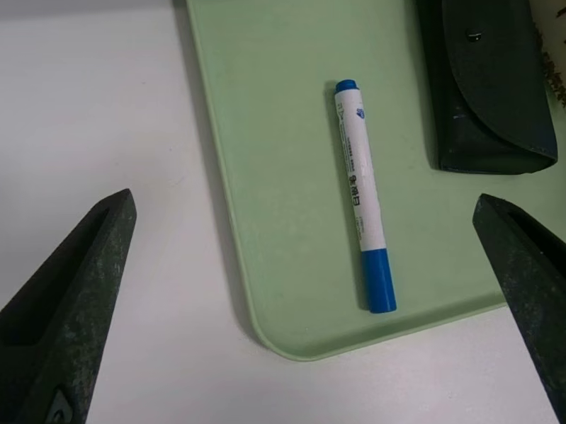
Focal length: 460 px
Q1. Range to pixel (146, 365)? Reply in plain English.
A1. 248 mm, roughly.

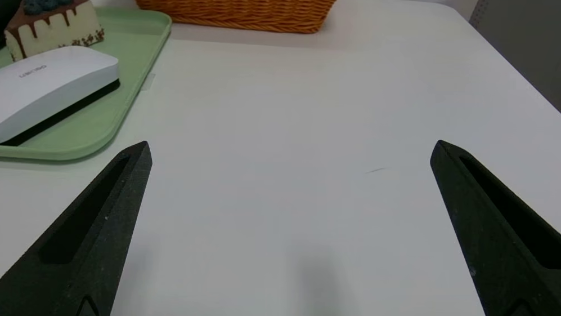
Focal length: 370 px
Q2. Range to pixel (499, 116)? Reply in plain English.
A2. 352 mm, roughly.

